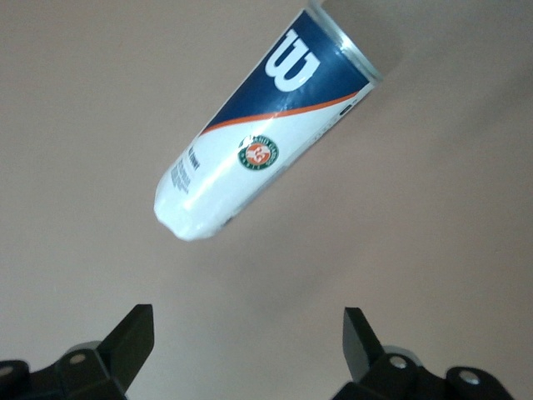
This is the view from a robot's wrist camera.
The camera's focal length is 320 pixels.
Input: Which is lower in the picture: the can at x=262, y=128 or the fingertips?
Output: the fingertips
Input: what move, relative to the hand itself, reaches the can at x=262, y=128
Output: 6 millimetres right, 109 millimetres up and 72 millimetres forward
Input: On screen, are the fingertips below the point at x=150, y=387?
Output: no
